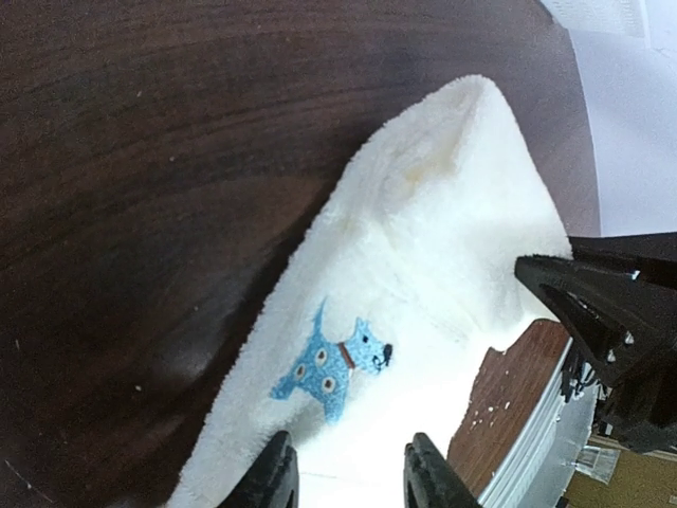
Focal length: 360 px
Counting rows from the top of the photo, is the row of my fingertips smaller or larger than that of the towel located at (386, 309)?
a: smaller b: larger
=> b
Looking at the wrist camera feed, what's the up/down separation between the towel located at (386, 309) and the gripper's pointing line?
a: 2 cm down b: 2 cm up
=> b
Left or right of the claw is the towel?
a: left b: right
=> b
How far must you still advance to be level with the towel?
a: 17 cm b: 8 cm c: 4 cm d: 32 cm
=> c
